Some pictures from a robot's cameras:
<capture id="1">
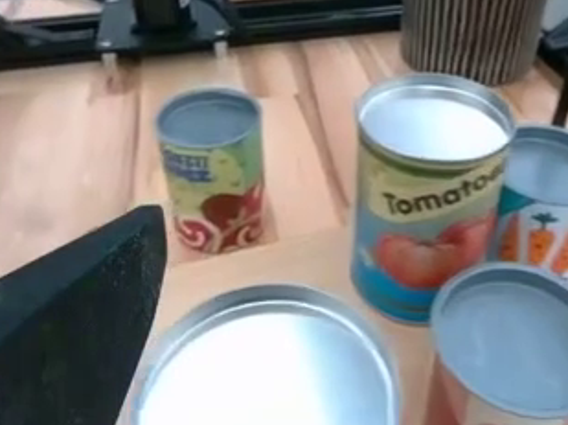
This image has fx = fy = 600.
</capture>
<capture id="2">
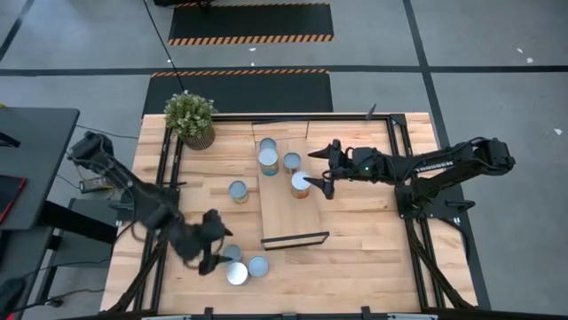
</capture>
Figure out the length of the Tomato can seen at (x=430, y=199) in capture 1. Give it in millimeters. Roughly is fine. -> Lengthwise, the Tomato can seen at (x=430, y=199) in capture 1 comes in at around 108 mm.
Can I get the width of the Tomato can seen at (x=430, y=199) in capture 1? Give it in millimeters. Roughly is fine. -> The real-world width of the Tomato can seen at (x=430, y=199) in capture 1 is close to 60 mm.
